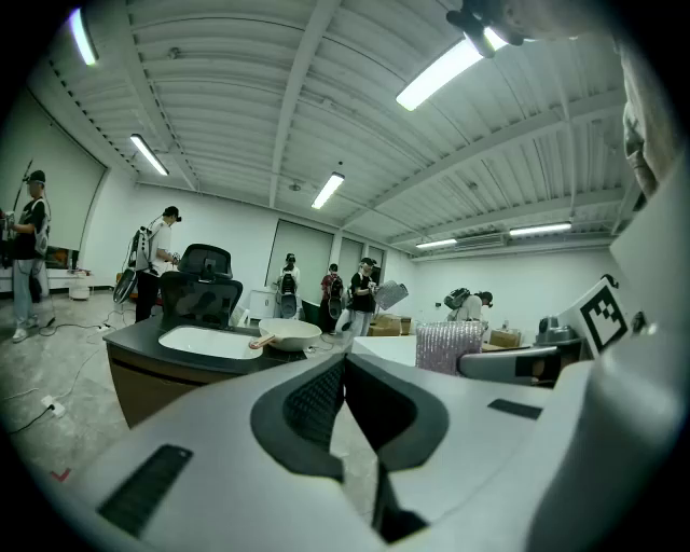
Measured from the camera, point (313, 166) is 230.4 cm away.
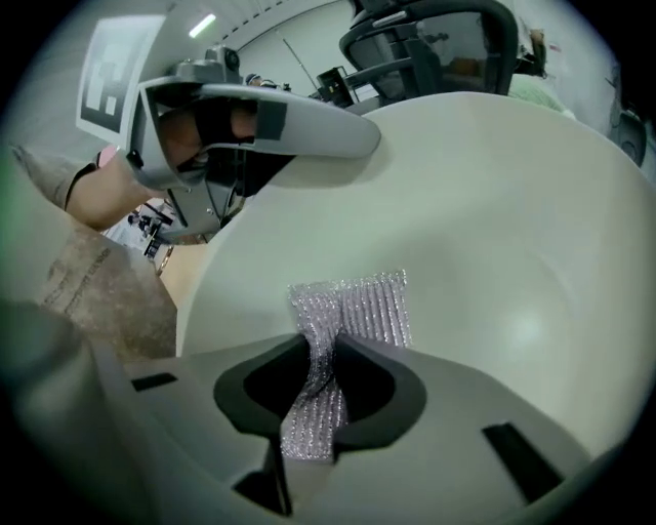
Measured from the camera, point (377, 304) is 10.9 cm away.
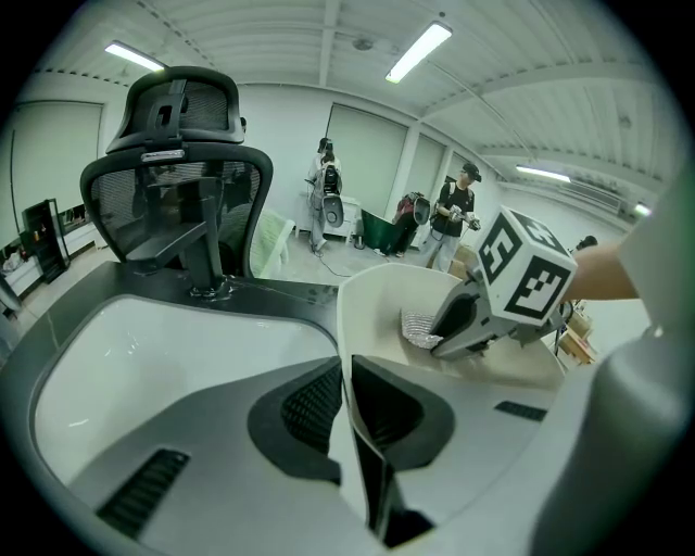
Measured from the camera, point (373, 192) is 318.1 cm away.
